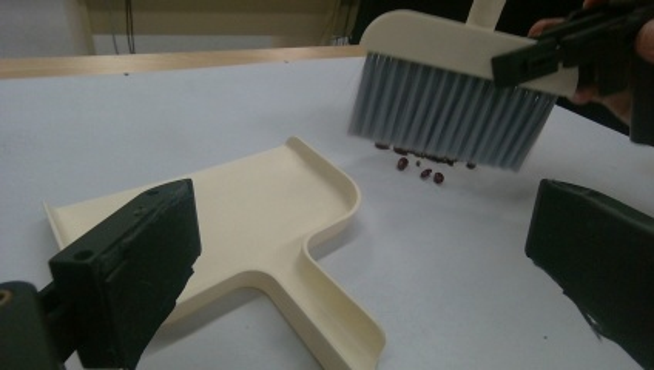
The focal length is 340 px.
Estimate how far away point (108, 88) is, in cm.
31.5
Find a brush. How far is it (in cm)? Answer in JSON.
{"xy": [432, 108], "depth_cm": 25.4}
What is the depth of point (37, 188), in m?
0.204
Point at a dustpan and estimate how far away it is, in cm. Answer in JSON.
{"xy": [278, 199], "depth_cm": 24.0}
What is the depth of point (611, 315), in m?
0.073
